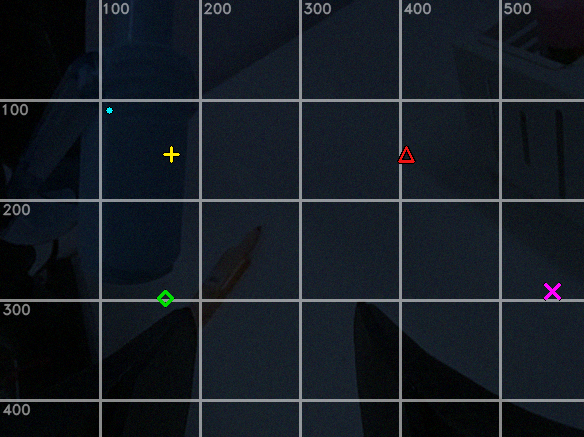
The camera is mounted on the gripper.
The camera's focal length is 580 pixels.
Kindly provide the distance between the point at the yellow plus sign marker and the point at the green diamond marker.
roughly 42.4 cm

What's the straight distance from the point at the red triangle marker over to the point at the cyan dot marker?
44.7 cm or so.

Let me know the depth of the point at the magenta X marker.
39.0 cm.

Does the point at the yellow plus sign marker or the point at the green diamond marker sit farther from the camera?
The point at the green diamond marker sits farther back.

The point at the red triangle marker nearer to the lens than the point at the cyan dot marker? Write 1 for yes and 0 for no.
0

